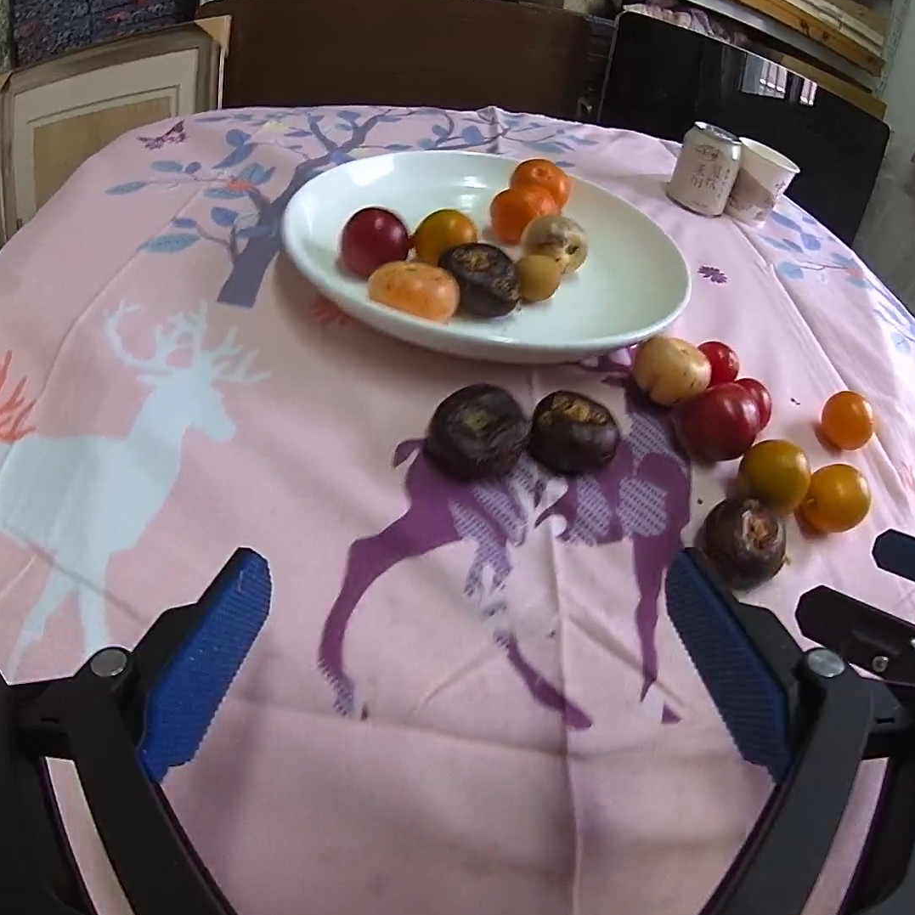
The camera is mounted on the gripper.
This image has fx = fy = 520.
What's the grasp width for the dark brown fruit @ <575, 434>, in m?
0.04 meters wide.
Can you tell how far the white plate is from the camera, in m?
Roughly 0.32 meters.
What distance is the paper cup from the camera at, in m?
0.44 meters or so.
